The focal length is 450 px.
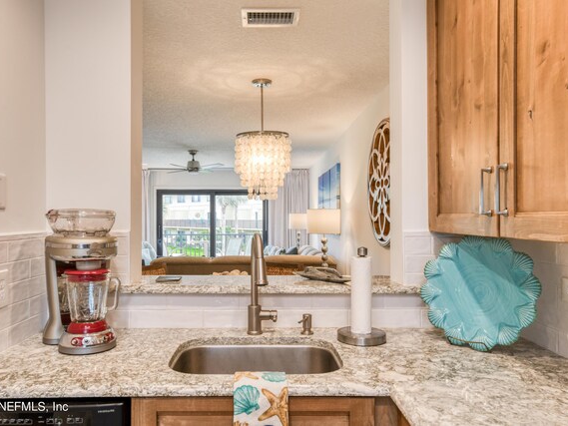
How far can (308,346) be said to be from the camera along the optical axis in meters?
1.53

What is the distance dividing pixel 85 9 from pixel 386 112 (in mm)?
2485

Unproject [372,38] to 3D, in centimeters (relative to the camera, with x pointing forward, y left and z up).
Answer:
(265, -53, 103)

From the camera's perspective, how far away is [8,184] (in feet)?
4.65

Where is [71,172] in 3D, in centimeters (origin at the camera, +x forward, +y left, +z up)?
(166, 80, 15)

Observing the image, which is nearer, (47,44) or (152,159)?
(47,44)

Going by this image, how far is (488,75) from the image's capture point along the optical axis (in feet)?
4.10

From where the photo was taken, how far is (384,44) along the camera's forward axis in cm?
275

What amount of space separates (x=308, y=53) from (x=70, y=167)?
1.77 meters

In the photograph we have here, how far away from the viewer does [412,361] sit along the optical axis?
4.30ft

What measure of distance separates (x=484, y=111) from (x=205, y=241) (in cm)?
782

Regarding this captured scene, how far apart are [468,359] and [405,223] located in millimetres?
556

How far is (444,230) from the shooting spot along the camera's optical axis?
61.5 inches

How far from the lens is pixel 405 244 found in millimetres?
1709

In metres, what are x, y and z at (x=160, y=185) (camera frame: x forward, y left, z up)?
(8.68, 2.41, 0.55)

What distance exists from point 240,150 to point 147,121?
5.00 feet

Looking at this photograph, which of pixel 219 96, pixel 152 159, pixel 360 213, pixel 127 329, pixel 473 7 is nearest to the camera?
pixel 473 7

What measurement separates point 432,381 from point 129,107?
1365 millimetres

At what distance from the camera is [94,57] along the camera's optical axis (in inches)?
65.8

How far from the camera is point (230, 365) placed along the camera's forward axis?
60.6 inches

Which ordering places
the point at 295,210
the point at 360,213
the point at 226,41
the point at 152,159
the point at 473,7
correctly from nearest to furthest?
1. the point at 473,7
2. the point at 226,41
3. the point at 360,213
4. the point at 152,159
5. the point at 295,210

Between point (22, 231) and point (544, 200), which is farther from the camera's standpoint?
point (22, 231)

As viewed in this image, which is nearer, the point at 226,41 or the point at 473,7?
the point at 473,7
